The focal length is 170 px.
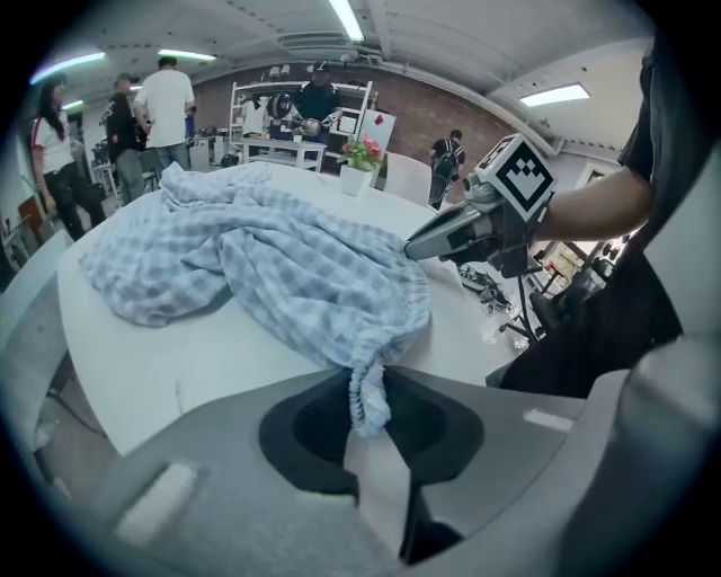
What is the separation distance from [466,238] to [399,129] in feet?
12.815

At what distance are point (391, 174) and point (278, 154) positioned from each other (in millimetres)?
1642

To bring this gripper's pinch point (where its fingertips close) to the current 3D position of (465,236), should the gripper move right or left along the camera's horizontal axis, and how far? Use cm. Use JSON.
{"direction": "right", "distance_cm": 10.9}

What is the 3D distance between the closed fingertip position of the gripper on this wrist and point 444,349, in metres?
0.071

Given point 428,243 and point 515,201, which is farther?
point 428,243

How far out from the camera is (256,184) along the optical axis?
0.328 m

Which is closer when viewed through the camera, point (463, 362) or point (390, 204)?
point (463, 362)

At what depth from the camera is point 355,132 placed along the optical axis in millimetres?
2399

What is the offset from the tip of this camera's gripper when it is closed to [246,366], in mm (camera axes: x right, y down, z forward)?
(-87, 4, -16)

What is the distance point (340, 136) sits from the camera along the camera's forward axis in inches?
102.17

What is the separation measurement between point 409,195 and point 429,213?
881 mm

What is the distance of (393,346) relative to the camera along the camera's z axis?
12.4 centimetres

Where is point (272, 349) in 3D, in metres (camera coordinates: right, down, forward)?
(-0.067, 0.050, 0.111)

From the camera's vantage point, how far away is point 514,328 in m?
1.301

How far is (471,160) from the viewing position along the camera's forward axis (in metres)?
2.719

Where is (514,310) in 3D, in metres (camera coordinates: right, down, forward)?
(1.783, 0.339, 1.622)

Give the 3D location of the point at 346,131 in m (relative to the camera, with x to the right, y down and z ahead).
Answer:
(-0.315, -2.670, 2.413)

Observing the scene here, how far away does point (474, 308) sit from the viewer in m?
1.517

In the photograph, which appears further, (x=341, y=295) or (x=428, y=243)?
(x=428, y=243)

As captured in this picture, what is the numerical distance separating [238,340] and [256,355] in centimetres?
1.9

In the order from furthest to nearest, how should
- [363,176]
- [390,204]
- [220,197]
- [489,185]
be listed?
[390,204] → [363,176] → [220,197] → [489,185]

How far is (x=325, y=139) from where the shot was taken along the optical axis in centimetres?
167.6

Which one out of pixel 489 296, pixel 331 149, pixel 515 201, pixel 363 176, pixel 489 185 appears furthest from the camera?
pixel 331 149

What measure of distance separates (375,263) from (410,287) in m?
0.043

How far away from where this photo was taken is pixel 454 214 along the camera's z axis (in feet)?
0.696

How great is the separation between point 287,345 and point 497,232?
23.8cm

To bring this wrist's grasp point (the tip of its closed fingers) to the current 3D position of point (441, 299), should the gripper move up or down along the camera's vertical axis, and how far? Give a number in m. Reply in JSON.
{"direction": "up", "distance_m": 0.034}
